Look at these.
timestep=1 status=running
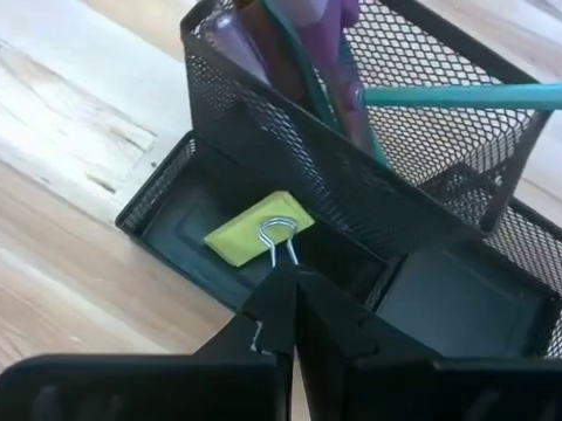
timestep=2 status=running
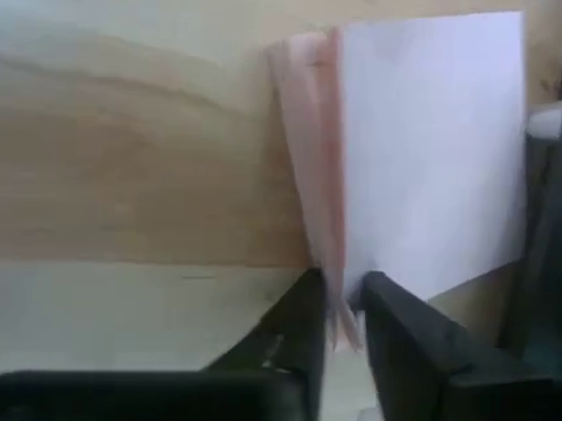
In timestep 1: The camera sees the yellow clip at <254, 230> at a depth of 6.9 inches.
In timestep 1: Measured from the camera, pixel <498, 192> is 4.5 inches away.
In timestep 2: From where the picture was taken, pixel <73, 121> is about 3.1 inches away.
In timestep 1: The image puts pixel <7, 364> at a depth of 6.3 inches.
